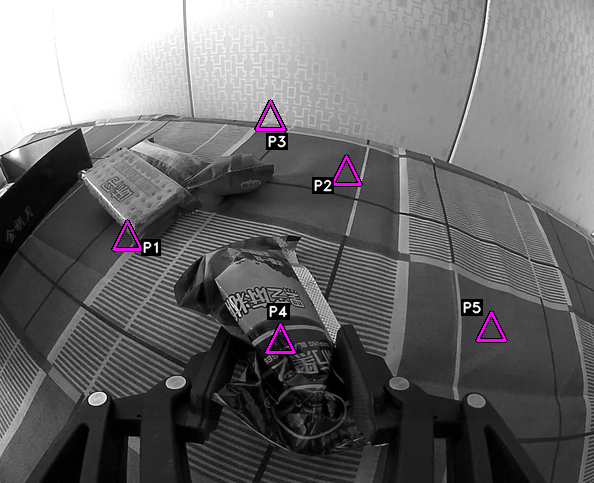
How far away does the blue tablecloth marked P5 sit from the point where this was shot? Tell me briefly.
About 0.128 m from the camera.
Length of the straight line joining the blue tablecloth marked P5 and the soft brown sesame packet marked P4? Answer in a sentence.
It comes to 0.131 m.
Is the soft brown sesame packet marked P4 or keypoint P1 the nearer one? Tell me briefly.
Going with the soft brown sesame packet marked P4.
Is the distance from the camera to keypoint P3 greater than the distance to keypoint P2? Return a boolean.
True
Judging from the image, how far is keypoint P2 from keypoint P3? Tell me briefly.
Straight line: 0.178 m.
